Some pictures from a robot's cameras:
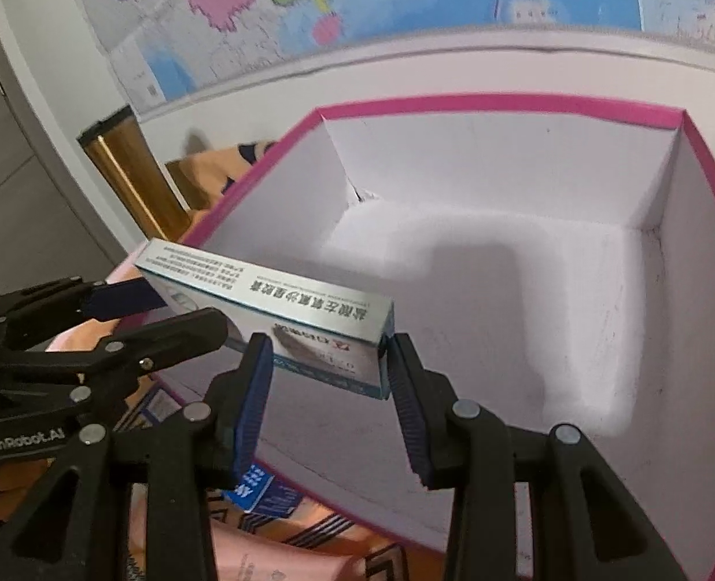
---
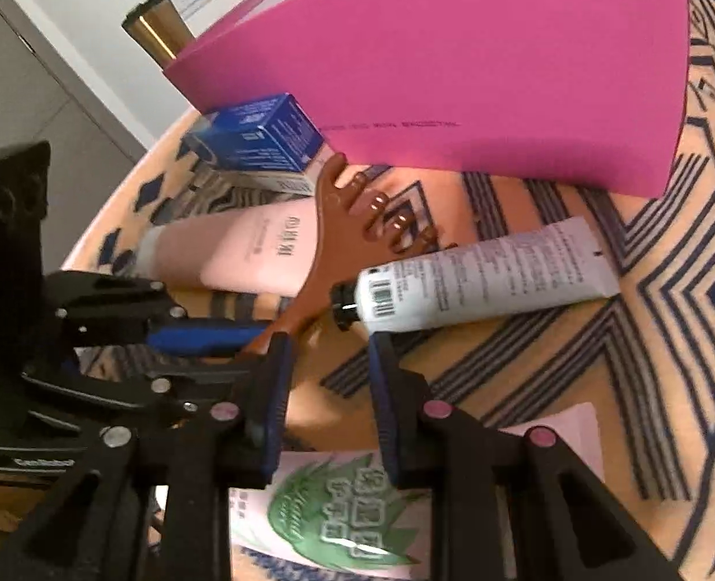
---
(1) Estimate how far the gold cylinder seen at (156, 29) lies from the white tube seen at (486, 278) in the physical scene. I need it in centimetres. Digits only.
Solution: 53
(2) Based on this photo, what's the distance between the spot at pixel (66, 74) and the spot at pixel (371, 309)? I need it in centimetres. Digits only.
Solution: 155
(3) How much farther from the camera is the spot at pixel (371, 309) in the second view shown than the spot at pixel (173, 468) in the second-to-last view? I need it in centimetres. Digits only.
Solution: 7
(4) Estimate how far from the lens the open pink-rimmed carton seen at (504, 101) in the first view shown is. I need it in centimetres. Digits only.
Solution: 20
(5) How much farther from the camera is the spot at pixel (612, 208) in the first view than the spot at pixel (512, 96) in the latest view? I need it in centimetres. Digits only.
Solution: 10
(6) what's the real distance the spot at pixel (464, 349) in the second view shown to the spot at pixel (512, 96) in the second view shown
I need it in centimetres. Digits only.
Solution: 9
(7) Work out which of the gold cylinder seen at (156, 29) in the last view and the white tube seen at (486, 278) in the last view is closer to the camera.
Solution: white tube
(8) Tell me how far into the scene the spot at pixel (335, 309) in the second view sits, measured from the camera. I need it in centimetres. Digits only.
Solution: 13
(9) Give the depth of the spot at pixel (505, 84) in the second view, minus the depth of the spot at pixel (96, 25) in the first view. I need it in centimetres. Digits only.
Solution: -28
